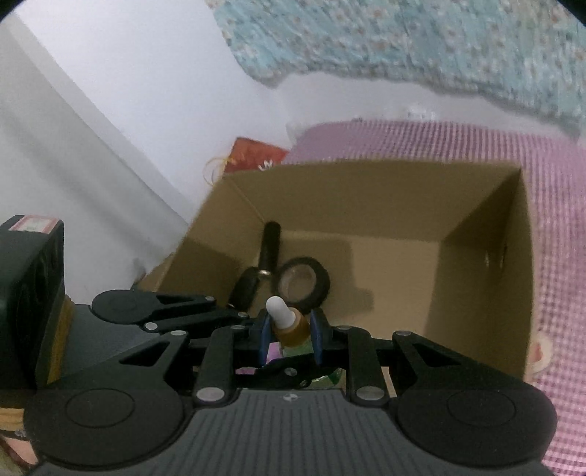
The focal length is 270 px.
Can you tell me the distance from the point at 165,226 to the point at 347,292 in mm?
1059

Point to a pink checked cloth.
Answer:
(556, 226)

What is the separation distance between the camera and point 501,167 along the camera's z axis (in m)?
0.14

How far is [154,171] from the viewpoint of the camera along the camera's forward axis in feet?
2.54

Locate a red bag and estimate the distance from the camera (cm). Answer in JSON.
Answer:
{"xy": [252, 156], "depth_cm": 85.2}

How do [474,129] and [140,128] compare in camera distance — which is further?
[140,128]

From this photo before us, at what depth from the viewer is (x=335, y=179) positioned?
0.24 metres

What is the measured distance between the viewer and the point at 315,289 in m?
0.28

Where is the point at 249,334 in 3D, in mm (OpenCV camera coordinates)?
(-16, 32, 100)

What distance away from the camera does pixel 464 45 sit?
448mm

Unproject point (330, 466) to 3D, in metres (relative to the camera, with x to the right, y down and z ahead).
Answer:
(0.007, 0.038, 0.037)

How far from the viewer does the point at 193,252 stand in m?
0.28

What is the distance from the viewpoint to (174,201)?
3.128 ft

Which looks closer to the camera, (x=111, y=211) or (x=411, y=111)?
(x=411, y=111)

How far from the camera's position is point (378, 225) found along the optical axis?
271 millimetres

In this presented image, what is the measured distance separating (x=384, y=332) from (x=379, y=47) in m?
0.78

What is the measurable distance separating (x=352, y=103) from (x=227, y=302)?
86.3 cm

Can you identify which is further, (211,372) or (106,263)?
(106,263)

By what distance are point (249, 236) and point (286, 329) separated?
230mm
